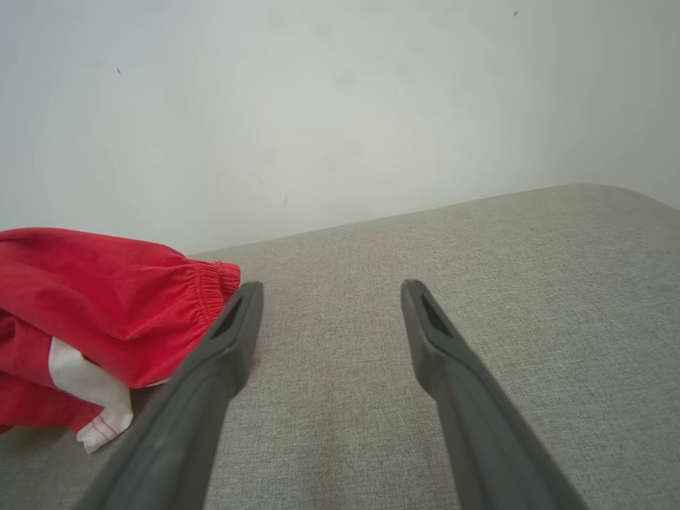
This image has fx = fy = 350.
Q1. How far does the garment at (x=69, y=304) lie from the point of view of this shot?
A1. 0.192 m.

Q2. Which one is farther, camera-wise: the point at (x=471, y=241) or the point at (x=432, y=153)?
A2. The point at (x=432, y=153).

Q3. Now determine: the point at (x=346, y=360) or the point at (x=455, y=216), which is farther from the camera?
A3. The point at (x=455, y=216).

